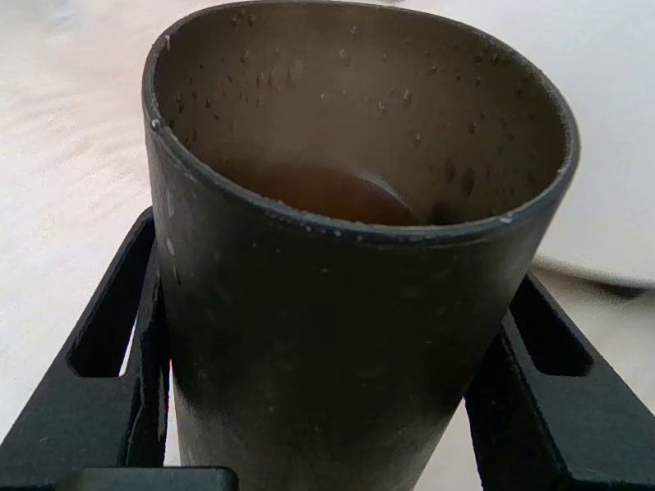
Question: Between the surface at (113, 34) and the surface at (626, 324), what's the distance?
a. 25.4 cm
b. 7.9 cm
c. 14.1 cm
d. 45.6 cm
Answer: d

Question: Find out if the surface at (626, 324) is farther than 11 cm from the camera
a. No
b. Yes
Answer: b

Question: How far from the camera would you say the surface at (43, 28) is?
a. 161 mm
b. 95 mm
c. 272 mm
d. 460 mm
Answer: d

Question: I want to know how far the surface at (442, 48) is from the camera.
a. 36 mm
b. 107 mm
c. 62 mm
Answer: b

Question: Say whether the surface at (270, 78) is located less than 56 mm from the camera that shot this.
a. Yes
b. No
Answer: b

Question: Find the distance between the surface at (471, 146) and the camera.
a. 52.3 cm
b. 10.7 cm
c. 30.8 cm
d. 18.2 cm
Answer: b

